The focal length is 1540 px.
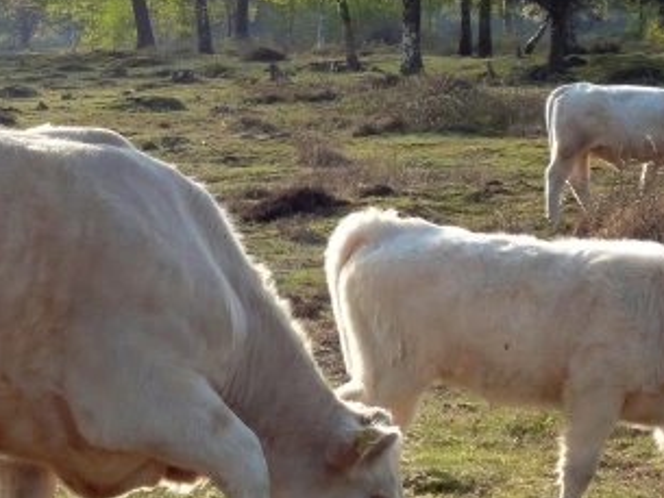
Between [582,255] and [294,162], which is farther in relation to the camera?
[294,162]

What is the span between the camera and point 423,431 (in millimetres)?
13021

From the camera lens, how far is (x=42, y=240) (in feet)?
20.8

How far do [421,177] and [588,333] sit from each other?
13512mm

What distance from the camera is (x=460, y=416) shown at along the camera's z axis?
536 inches

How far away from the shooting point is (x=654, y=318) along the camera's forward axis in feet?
32.9

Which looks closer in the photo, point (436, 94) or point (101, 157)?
point (101, 157)

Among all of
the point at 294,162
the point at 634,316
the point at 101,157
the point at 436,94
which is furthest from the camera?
the point at 436,94

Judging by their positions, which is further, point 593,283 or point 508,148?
point 508,148

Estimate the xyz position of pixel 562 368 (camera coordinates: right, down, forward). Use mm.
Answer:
(1472, 773, 10032)

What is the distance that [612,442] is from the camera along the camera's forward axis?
41.2ft

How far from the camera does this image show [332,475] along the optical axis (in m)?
7.23

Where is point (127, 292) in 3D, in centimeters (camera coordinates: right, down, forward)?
(-86, 18, 646)

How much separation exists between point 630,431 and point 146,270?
741cm

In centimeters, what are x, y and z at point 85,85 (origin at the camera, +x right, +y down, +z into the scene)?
(-619, -412, 3862)

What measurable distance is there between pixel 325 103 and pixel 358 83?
473 centimetres

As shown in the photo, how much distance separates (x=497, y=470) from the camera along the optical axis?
38.1 feet

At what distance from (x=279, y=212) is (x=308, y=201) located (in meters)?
0.48

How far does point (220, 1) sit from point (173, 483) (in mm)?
69207

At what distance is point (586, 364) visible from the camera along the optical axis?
389 inches

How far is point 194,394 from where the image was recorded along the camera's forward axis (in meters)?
6.45

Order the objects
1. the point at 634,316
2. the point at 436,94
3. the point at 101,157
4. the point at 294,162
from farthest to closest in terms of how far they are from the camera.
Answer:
1. the point at 436,94
2. the point at 294,162
3. the point at 634,316
4. the point at 101,157

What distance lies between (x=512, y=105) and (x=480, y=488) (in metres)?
20.4
